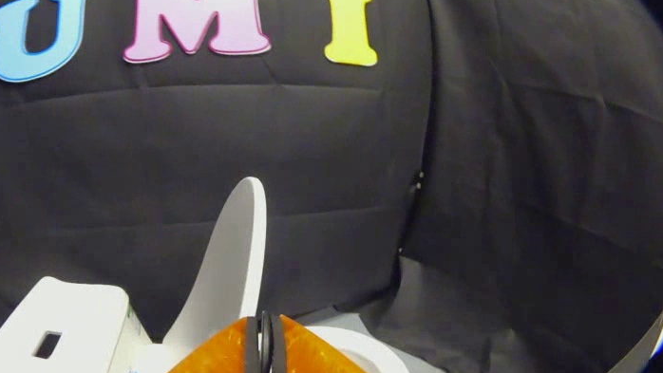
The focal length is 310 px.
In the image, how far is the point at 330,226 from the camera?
98.8 cm

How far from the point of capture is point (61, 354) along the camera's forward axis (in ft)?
0.703

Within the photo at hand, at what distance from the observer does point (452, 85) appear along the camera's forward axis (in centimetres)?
88.3

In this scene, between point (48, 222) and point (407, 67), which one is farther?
point (407, 67)

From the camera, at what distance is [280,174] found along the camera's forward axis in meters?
0.857

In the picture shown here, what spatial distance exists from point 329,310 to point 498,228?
0.843 metres

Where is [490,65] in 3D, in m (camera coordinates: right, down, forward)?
(0.503, -0.404, 0.754)

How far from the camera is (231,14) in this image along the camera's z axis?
25.86 inches

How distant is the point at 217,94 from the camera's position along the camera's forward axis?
0.716 meters

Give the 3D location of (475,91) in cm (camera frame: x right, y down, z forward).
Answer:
(46.1, -32.6, 82.6)

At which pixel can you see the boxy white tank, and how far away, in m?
[49, 361], 0.192 m

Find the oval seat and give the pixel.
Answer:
(377, 361)

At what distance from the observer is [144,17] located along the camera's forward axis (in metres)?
0.561

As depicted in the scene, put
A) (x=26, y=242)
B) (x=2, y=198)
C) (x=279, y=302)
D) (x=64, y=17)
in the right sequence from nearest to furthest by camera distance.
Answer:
(x=64, y=17) < (x=2, y=198) < (x=26, y=242) < (x=279, y=302)

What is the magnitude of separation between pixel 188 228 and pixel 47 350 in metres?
0.601

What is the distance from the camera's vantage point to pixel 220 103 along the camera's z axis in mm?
727

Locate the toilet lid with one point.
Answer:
(230, 261)

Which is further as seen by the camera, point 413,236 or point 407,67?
point 413,236

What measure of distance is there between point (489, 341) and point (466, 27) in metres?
1.175

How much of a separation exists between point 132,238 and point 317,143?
0.631 m
